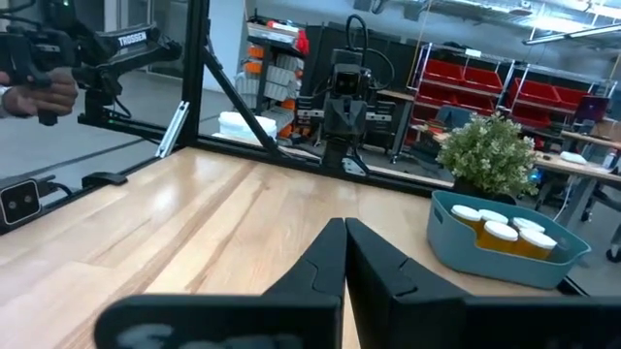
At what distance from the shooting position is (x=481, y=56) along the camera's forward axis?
12.683ft

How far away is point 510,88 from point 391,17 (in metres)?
1.747

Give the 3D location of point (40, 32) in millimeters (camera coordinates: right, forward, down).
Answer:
(-415, 476, -220)

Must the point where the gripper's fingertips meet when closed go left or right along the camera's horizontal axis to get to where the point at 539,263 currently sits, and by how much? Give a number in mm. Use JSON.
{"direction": "right", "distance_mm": 306}

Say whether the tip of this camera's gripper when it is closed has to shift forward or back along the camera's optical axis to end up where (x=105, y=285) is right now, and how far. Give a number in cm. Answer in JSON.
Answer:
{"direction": "forward", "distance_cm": 19.9}

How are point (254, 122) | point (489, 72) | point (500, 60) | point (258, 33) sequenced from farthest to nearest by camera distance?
point (500, 60)
point (489, 72)
point (258, 33)
point (254, 122)

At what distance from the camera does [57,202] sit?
42.4 centimetres

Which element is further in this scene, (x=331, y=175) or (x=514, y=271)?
(x=331, y=175)

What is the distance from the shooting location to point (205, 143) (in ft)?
2.511

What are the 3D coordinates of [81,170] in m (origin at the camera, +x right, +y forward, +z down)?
(-0.410, 0.554, -0.011)

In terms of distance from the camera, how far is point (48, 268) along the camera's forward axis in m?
0.313

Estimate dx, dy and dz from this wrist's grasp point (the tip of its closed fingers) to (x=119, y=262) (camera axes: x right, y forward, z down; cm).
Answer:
(-22.1, 23.4, 7.6)

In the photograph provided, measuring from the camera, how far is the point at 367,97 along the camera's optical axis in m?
0.592

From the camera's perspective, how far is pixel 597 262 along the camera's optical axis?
8.503 feet

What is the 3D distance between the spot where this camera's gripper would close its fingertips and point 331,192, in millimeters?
560

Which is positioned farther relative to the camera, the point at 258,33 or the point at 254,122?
the point at 258,33

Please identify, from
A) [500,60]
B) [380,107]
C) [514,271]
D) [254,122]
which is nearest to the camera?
[514,271]

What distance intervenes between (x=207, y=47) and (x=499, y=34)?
4566mm

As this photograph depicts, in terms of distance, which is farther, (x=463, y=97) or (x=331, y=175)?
(x=463, y=97)

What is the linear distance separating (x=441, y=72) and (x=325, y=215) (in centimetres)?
361.6

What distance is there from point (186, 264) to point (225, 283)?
5.5 cm

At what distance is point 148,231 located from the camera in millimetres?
407

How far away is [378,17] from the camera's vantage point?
163.94 inches

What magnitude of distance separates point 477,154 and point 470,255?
238 mm

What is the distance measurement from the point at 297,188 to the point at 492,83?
3.771 meters

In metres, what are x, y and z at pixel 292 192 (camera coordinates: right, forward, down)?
(-0.037, 0.627, 0.033)

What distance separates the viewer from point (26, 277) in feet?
0.977
